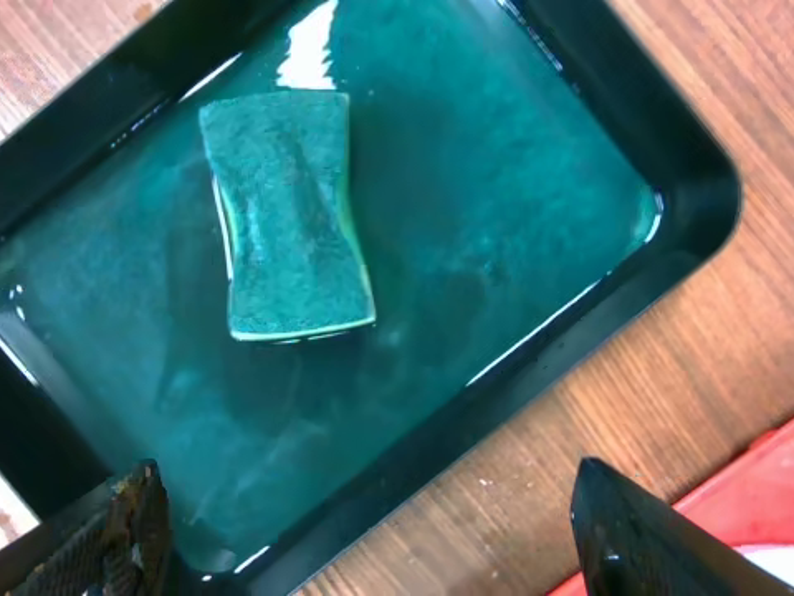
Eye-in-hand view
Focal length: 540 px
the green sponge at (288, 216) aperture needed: 5 cm
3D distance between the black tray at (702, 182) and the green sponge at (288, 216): 16 cm
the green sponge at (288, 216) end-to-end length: 9 cm
